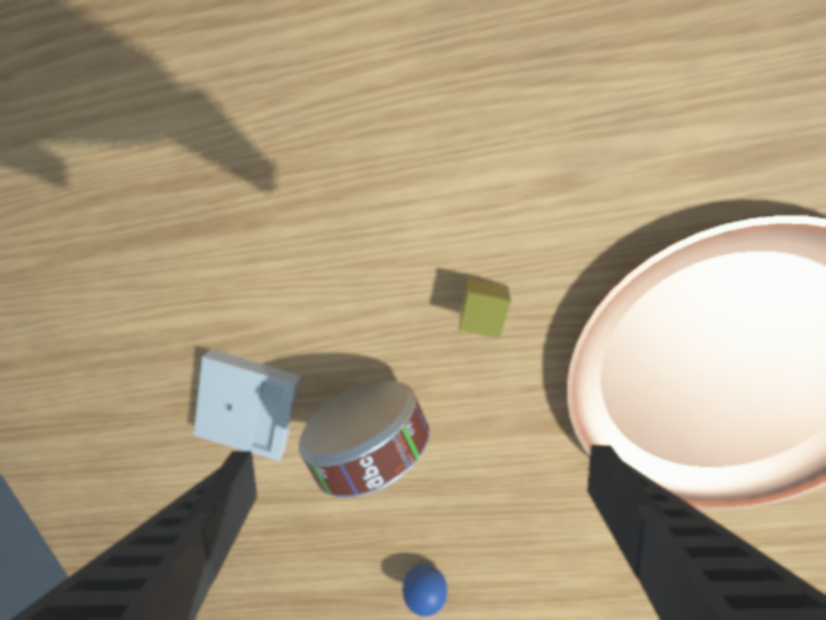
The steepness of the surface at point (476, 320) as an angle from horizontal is 0°.
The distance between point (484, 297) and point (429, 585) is 26.1 cm.
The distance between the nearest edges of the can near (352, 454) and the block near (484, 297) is 5.4 cm.
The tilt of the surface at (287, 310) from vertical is 90°.
